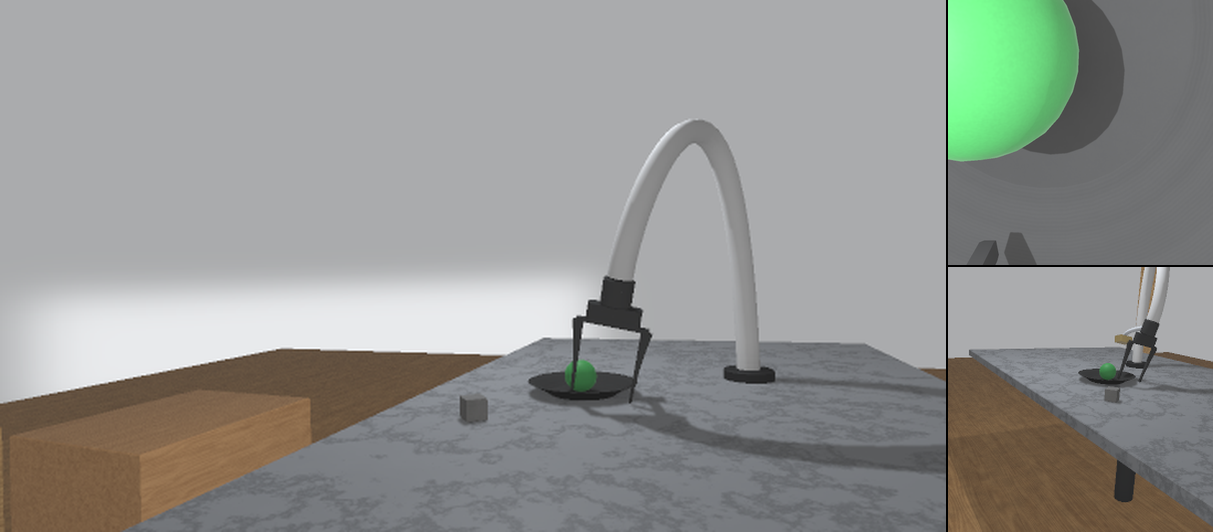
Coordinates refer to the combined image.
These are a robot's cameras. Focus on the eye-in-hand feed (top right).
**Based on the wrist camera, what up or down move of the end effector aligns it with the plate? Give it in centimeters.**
up: 3.4cm

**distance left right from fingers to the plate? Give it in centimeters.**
right: 0.7cm

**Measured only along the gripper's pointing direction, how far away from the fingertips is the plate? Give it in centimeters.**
roughly 1.4cm

